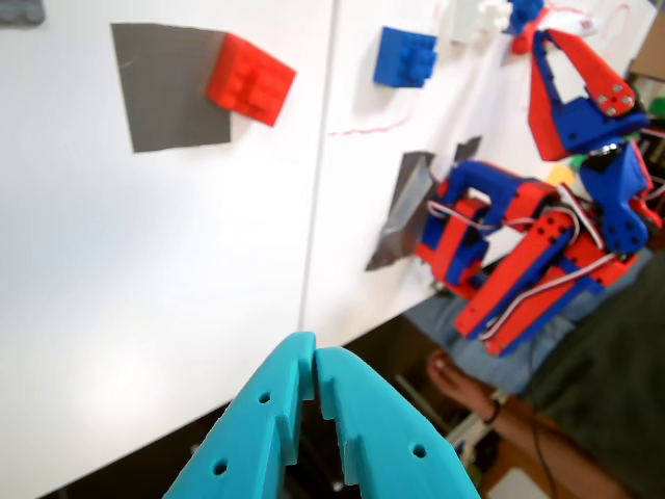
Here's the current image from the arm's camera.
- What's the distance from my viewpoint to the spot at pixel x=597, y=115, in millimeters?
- Approximately 235 millimeters.
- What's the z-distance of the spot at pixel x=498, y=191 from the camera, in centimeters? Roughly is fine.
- Roughly 30 centimeters.
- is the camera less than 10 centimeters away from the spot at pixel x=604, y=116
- No
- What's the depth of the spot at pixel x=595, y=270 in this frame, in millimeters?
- It's roughly 243 millimeters from the lens.
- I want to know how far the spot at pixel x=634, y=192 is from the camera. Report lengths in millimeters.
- I'd say 236 millimeters.
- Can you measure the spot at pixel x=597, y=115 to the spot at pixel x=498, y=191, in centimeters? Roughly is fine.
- Just about 8 centimeters.
